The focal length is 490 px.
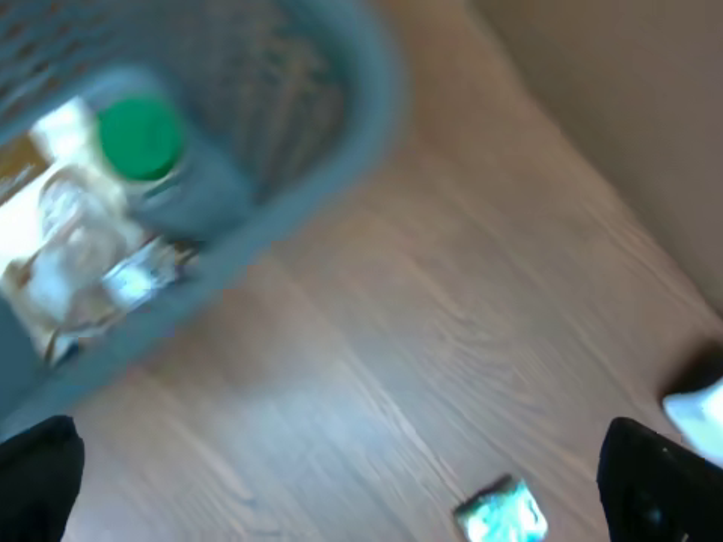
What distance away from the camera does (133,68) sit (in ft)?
1.471

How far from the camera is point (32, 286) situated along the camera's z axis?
39.5 centimetres

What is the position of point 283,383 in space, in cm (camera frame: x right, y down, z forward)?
(-7.7, 11.0, 47.7)

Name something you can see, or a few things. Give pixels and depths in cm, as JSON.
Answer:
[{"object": "green-capped bottle", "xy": [140, 140], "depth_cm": 37.0}, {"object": "basket", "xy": [335, 106], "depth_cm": 27.3}]

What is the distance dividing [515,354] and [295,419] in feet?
0.815

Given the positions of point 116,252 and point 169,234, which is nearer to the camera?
point 116,252

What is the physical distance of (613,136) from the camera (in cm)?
59.8

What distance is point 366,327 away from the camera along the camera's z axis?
0.509 metres

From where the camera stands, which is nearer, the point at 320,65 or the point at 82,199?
the point at 320,65

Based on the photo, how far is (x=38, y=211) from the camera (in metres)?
0.393

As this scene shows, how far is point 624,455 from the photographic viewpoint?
0.080 meters

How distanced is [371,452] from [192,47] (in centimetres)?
40.1

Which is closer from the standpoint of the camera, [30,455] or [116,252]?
[30,455]

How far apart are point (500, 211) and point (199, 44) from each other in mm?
369

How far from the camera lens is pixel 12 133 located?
41.0cm

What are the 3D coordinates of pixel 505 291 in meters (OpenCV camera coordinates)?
(0.158, 0.023, 0.558)

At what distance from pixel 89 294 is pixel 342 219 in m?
0.257

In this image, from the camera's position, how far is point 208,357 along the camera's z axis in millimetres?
463
